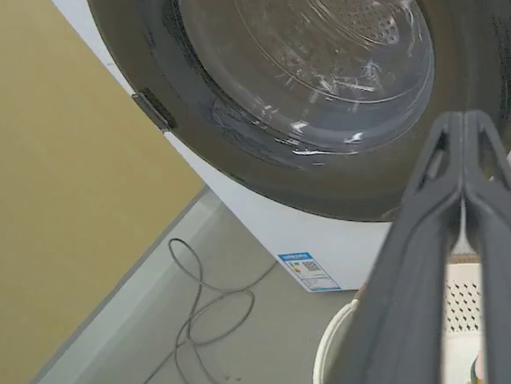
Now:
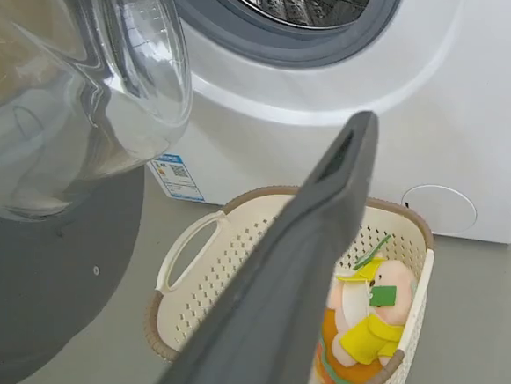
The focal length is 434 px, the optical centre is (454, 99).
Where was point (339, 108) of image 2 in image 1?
hidden
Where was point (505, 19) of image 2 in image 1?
out of view
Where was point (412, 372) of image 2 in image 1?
out of view
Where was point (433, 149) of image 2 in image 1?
out of view
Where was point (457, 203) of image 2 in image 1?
out of view
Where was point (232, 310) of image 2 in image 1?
on the gripper
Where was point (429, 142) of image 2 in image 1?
out of view
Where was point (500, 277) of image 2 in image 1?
out of view
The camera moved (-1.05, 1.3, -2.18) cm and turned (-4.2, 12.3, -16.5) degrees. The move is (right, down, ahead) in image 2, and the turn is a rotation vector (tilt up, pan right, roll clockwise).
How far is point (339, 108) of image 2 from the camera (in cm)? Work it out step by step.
In image 1: hidden, so can't triangulate
Depth by eye ≈ 57.5 cm
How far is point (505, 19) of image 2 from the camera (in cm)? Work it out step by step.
In image 1: out of view, so can't triangulate
Depth by eye ≈ 44.4 cm
